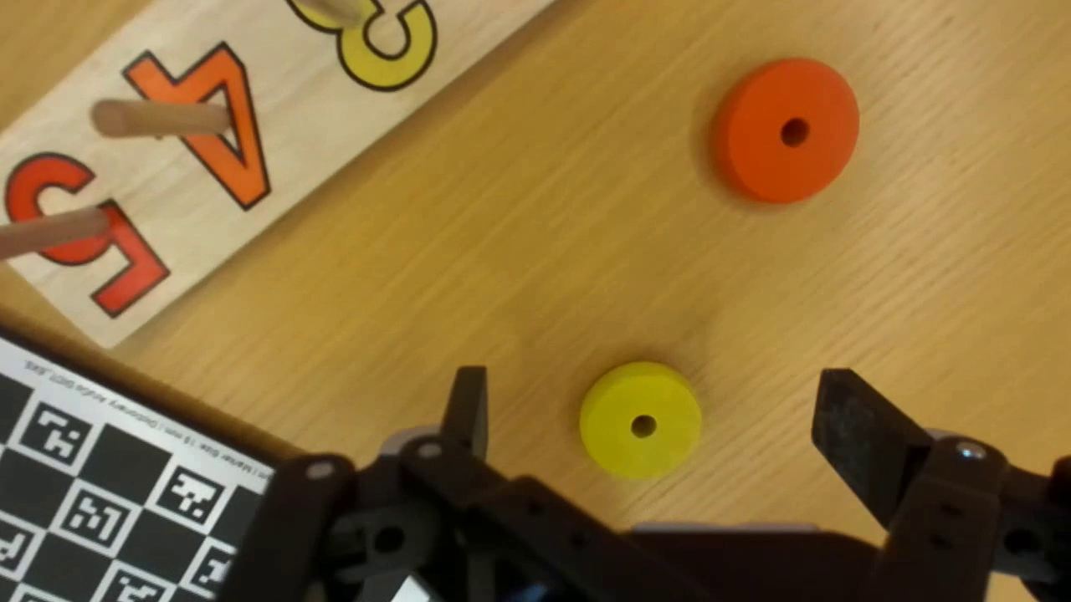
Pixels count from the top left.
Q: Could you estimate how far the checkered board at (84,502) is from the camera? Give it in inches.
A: About 7.1 in
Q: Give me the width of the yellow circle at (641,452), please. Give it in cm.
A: About 3.6 cm
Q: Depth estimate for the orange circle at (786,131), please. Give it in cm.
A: About 16.4 cm
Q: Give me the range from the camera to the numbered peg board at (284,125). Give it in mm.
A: About 149 mm
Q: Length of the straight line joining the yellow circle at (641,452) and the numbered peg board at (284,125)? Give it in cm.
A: About 13.3 cm
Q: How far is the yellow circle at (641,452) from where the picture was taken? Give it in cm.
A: About 18.5 cm
